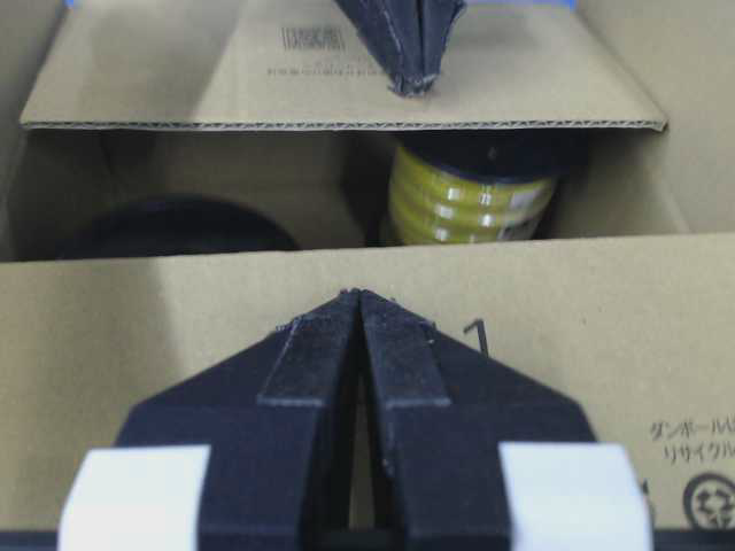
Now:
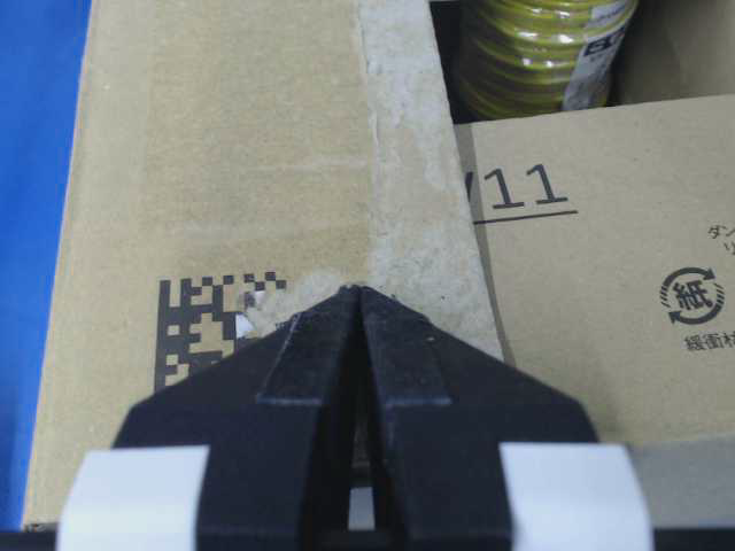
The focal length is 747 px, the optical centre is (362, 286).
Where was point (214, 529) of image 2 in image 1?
on the gripper
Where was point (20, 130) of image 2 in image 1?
out of view
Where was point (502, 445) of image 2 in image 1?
on the gripper
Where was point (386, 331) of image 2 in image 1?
on the gripper
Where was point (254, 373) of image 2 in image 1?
on the gripper
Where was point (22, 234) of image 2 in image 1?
out of view
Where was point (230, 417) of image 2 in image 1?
on the gripper
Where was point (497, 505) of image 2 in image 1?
on the gripper
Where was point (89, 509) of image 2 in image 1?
on the gripper
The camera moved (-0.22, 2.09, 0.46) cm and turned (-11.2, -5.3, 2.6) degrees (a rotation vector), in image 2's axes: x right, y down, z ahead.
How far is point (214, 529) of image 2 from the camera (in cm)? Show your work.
Same point in image 1: it moves with the camera, so can't triangulate
Depth by eye: about 7.7 cm
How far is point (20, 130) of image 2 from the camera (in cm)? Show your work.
Same point in image 1: out of view, so can't triangulate
Depth by eye: about 32.7 cm
